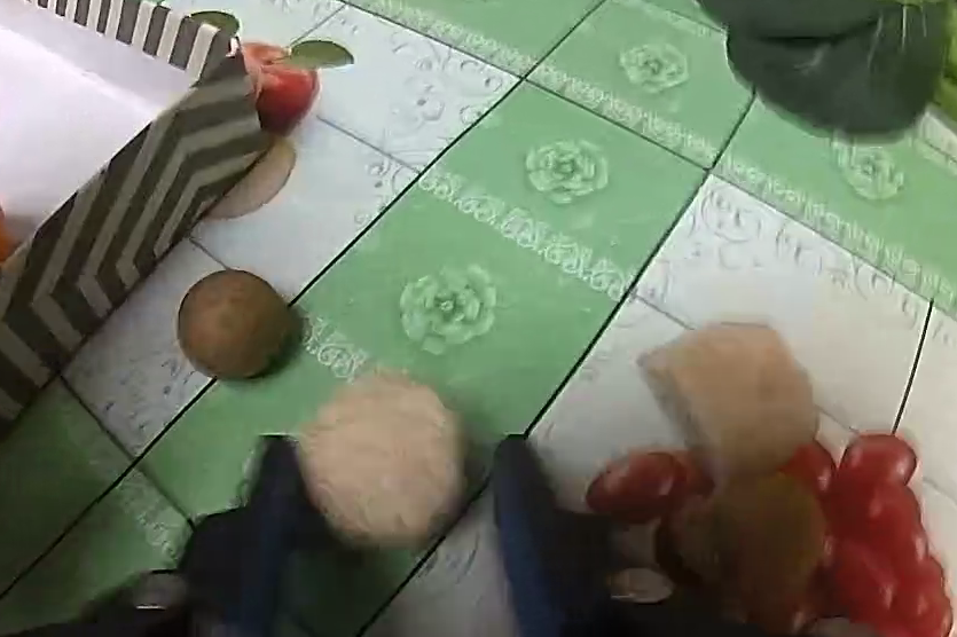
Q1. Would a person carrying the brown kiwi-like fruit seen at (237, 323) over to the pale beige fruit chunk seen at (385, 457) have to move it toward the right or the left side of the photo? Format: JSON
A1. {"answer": "right"}

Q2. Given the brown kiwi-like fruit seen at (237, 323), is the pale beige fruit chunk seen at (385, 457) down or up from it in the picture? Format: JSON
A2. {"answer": "down"}

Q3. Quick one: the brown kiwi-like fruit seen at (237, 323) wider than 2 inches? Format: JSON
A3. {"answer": false}

